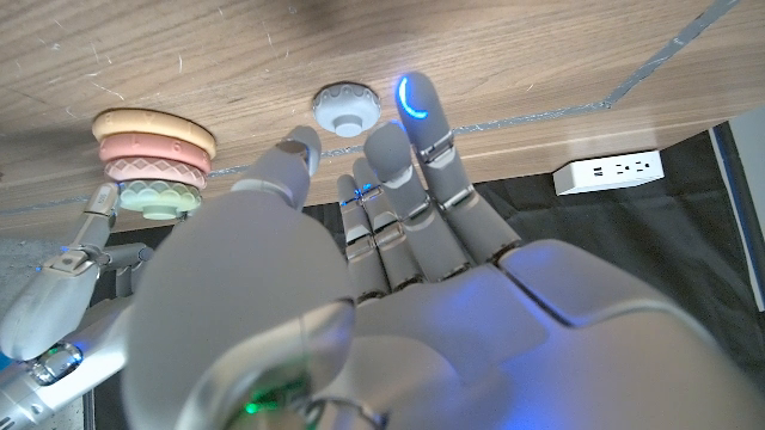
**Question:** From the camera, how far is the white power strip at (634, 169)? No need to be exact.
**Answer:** Maybe 45 centimeters.

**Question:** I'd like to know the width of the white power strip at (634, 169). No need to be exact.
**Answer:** Something like 5 centimeters.

